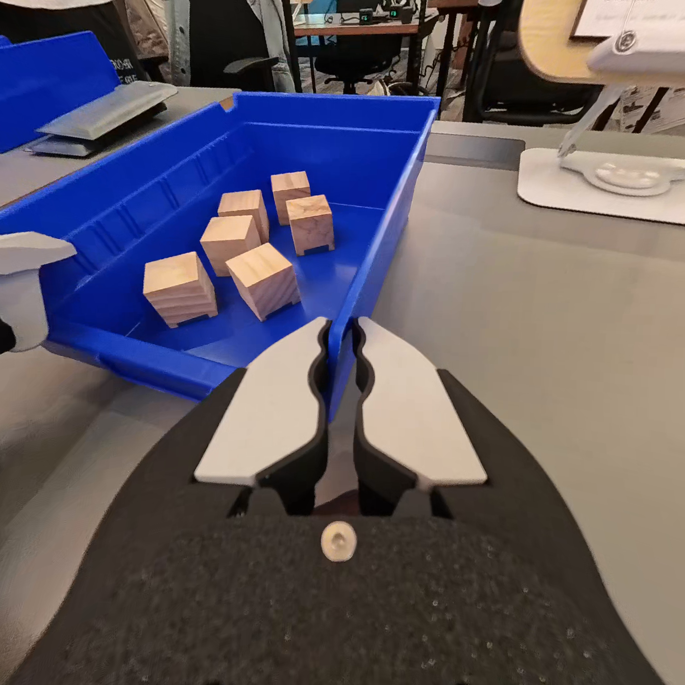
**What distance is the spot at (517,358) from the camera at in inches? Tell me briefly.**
Looks like 8.2 inches.

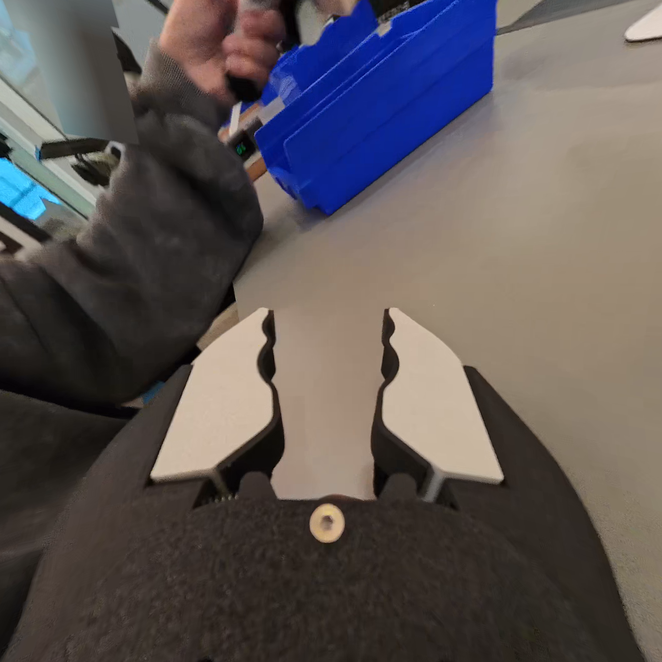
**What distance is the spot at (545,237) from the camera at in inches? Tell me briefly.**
Looks like 7.6 inches.

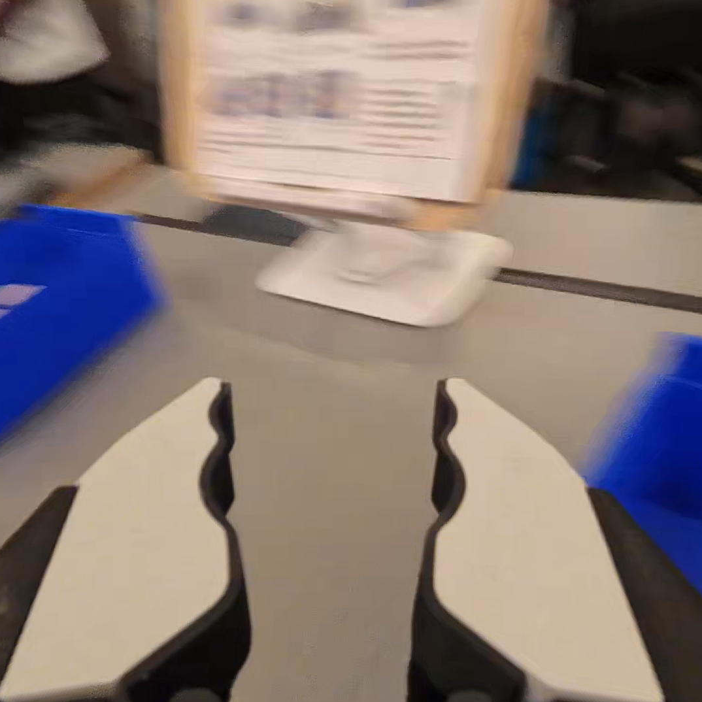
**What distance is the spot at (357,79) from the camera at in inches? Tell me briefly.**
Looks like 16.6 inches.

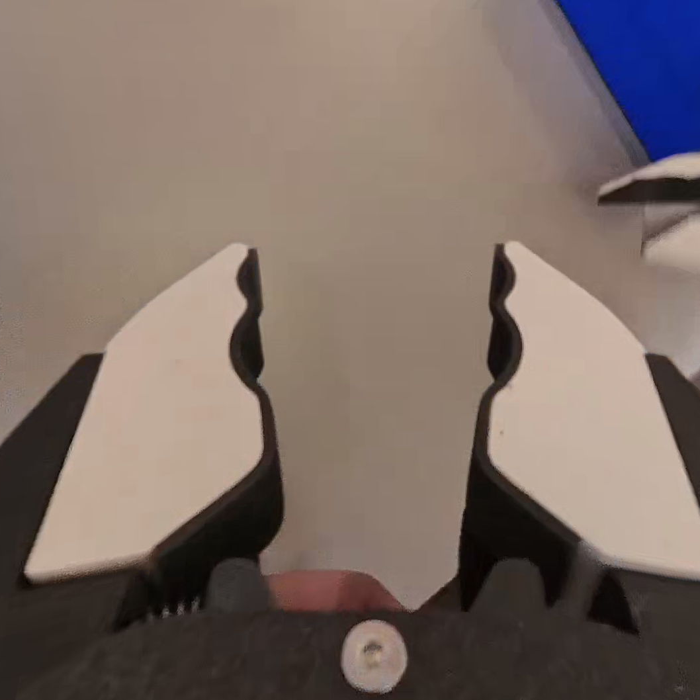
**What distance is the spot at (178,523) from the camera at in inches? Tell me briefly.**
Looks like 2.7 inches.

